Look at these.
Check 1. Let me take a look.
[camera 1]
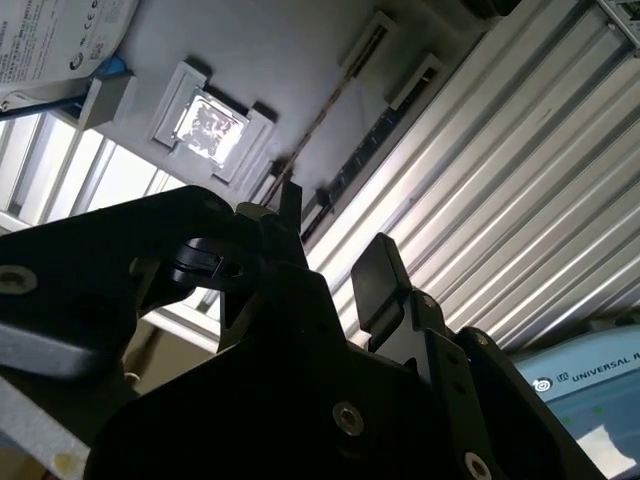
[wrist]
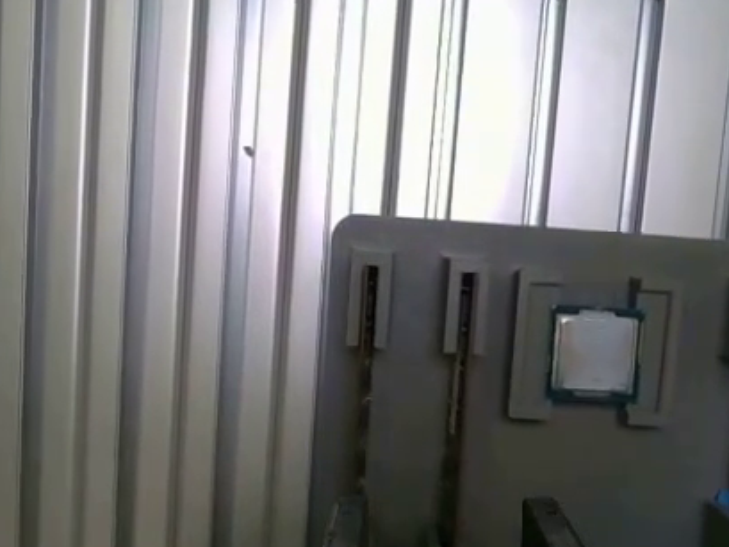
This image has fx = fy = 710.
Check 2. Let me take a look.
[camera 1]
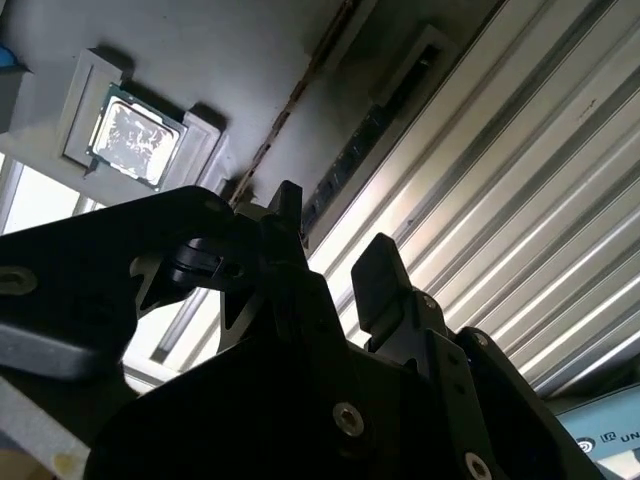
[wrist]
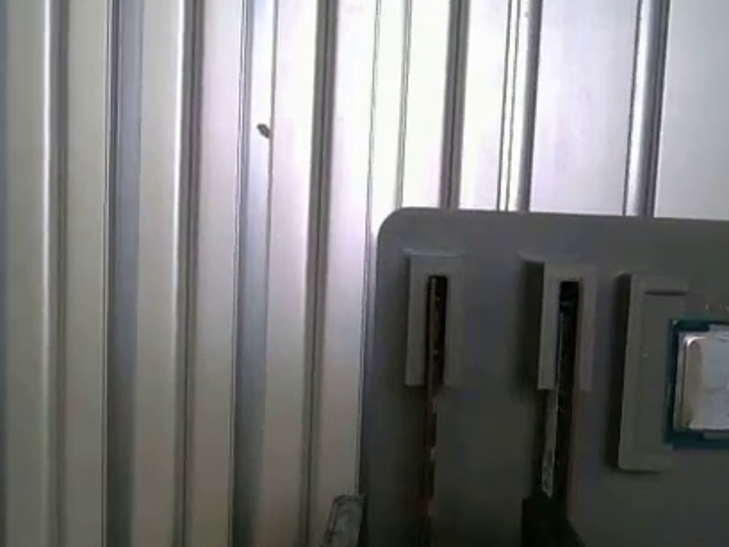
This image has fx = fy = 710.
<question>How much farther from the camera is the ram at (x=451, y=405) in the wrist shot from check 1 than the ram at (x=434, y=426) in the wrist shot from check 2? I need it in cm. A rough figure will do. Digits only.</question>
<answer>6</answer>
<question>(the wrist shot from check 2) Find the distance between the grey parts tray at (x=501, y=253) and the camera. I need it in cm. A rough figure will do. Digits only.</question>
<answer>21</answer>
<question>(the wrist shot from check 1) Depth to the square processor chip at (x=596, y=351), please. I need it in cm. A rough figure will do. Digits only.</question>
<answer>26</answer>
